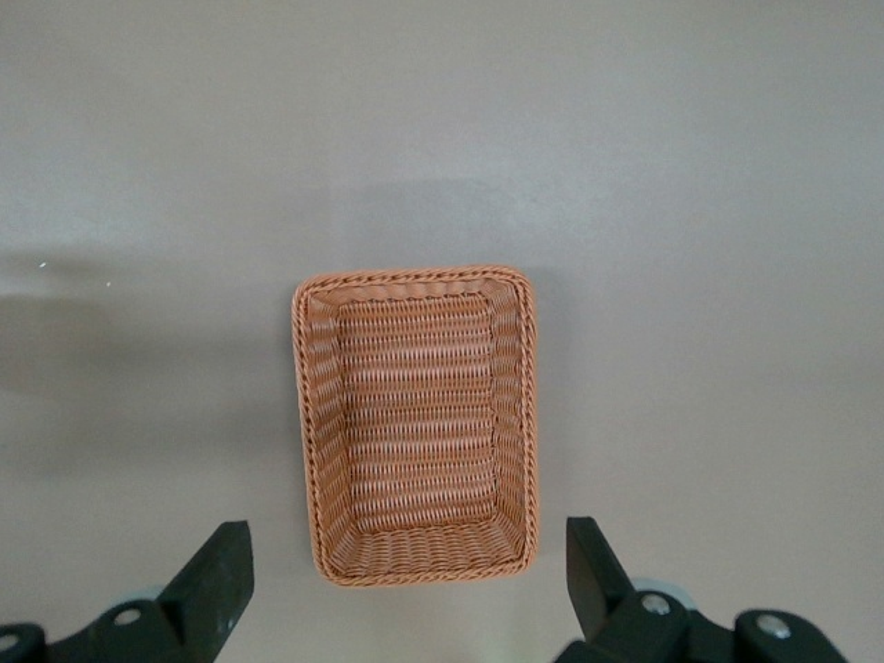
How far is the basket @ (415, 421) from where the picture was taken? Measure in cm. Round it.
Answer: Around 61 cm.
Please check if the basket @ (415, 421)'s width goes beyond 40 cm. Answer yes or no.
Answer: No
